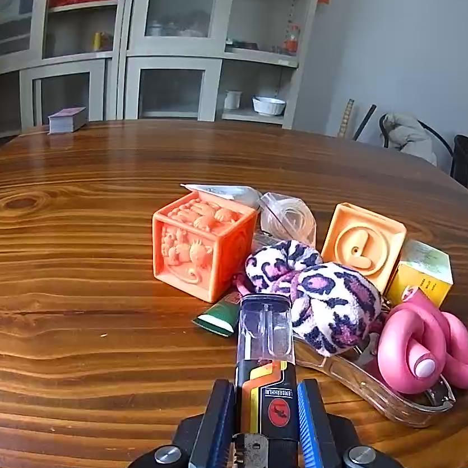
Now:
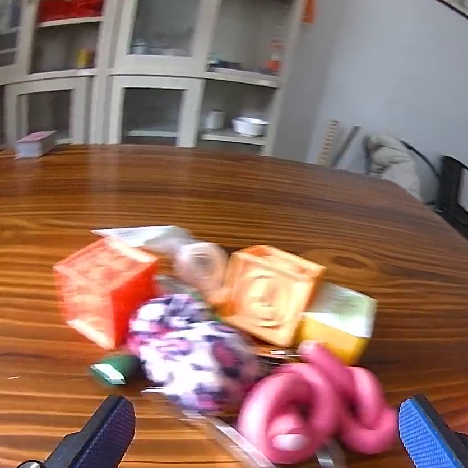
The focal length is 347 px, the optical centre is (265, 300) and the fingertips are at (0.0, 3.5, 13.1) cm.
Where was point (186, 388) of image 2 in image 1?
[324, 324]
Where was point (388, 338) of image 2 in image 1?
[455, 293]
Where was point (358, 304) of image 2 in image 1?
[439, 257]
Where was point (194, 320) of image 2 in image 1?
[312, 263]
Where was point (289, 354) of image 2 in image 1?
[384, 301]
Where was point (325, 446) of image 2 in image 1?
[440, 378]
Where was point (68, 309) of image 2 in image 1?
[163, 262]
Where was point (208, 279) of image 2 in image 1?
[299, 232]
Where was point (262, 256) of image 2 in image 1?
[355, 209]
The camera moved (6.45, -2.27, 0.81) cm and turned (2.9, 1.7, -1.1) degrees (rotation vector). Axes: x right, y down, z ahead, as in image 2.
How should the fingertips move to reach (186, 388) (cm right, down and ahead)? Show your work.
Match in image 1: (324, 324)
Lens distortion: small
Corrected for the turn = (324, 324) rotated by (-2.9, -1.7, 1.1) degrees = (313, 343)
Shift in x = 313 − 186 = 127 px
Pixels from centre = 313 − 265 = 48 px
Depth = (focal length × move right − pixels from centre × move ahead) ÷ shift = (347 × 6.45 − 48 × 0.81) ÷ 127 = (2238.15 − 38.88) ÷ 127 = 2199.27 ÷ 127 = 17.3 cm
Right of the camera ≈ -4.1 cm
Down from the camera ≈ 4.6 cm
Offset = (right, down, depth) − fingertips = (-4.1, 4.6, 17.3) − (0.0, 3.5, 13.1) = (-4.1, 1.1, 4.2) cm
Between the fingers? no
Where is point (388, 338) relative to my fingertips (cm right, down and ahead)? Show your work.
Match in image 1: (455, 293)
Lens distortion: too large to triangulate
Depth by eye ≈ 30.4 cm
Right of the camera ≈ 11.3 cm
Down from the camera ≈ 3.5 cm
Offset = (right, down, depth) − fingertips = (11.3, 3.5, 30.4) − (0.0, 3.5, 13.1) = (11.3, 0.0, 17.3) cm
Between the fingers? no
